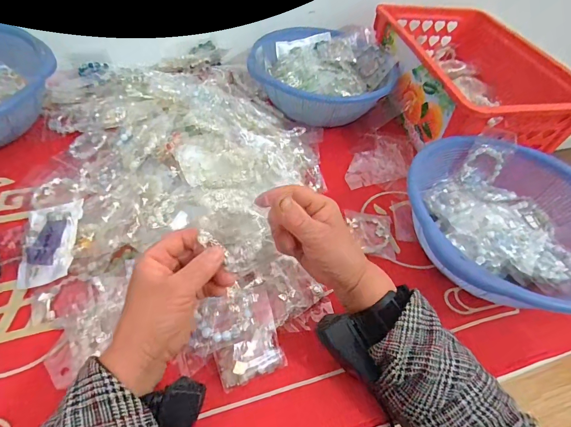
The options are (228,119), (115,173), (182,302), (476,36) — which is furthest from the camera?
(476,36)

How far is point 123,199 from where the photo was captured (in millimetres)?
403

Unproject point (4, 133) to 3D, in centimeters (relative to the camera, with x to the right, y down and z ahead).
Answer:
(-39.3, -11.2, 46.0)

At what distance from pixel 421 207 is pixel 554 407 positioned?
1.471 meters

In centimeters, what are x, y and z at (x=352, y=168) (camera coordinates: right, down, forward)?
(11.0, -7.4, 54.3)

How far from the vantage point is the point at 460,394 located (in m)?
0.284

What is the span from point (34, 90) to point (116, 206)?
22.9 cm

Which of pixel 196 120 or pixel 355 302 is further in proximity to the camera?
pixel 196 120

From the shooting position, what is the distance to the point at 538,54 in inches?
22.26

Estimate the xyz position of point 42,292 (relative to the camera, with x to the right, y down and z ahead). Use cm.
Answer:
(-26.4, 8.6, 35.8)

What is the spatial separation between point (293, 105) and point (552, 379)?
4.846 feet

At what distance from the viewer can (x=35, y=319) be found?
0.345 metres

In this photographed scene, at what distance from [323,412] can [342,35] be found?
0.637 m

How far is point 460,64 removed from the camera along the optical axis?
668 mm

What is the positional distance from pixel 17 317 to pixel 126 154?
23.1 centimetres

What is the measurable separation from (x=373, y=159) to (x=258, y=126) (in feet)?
0.657

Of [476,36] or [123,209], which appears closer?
[123,209]

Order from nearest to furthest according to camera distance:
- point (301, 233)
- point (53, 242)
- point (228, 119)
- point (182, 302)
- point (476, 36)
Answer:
1. point (182, 302)
2. point (301, 233)
3. point (53, 242)
4. point (228, 119)
5. point (476, 36)

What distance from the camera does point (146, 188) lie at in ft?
1.381

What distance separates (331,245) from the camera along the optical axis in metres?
0.309

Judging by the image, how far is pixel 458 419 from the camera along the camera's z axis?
27.9 centimetres

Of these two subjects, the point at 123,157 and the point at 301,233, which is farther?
the point at 123,157

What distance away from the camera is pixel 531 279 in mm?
414
